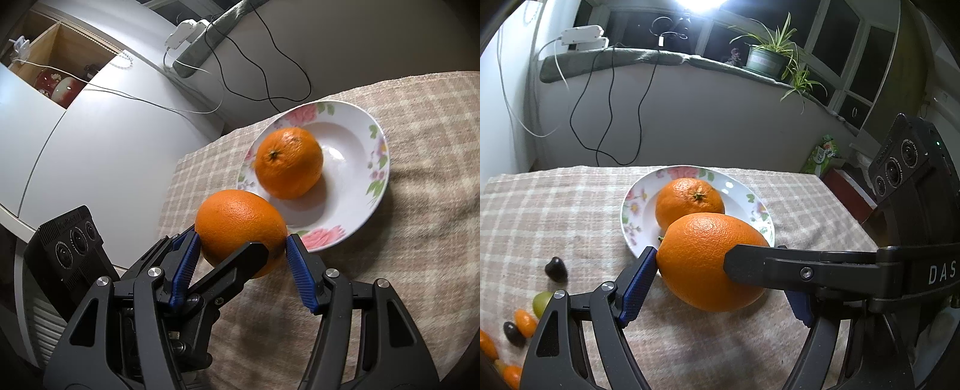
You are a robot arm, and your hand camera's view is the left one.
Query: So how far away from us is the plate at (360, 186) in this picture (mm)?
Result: 140 mm
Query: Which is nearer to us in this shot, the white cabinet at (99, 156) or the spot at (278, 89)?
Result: The white cabinet at (99, 156)
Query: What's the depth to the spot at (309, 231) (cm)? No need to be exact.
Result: 16 cm
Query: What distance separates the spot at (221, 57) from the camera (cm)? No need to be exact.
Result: 44 cm
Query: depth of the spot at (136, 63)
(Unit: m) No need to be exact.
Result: 0.45 m
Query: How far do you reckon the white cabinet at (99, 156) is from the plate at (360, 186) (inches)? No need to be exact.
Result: 21 in
